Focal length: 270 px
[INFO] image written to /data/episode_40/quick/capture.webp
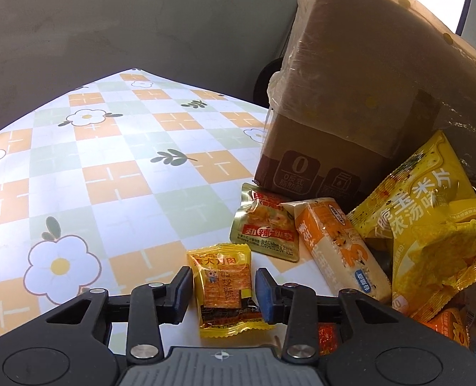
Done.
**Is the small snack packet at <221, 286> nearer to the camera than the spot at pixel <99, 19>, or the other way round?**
small snack packet at <221, 286>

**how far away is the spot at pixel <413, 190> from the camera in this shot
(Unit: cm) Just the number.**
14.7

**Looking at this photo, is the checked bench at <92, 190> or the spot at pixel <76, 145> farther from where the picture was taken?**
spot at pixel <76, 145>

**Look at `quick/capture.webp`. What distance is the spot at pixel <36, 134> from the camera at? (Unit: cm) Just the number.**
23.8

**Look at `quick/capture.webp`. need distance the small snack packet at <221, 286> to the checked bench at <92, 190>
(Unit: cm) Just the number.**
14.0

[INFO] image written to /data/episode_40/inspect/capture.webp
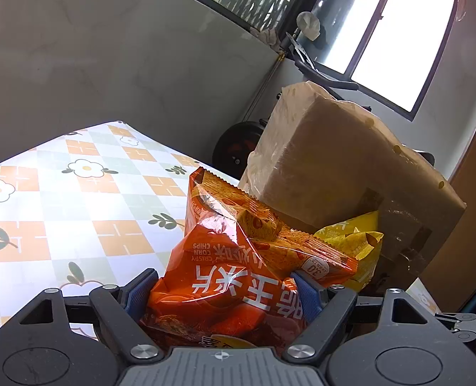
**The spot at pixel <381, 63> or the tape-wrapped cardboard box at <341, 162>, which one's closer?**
tape-wrapped cardboard box at <341, 162>

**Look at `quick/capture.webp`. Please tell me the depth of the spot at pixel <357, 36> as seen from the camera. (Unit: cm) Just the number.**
14.7

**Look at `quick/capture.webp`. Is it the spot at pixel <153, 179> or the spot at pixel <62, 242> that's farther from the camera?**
spot at pixel <153, 179>

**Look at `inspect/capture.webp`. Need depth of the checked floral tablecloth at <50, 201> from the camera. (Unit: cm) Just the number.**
23.9

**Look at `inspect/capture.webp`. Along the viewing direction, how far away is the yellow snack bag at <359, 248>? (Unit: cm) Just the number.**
23.4

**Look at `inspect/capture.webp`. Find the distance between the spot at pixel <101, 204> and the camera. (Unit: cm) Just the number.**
28.2

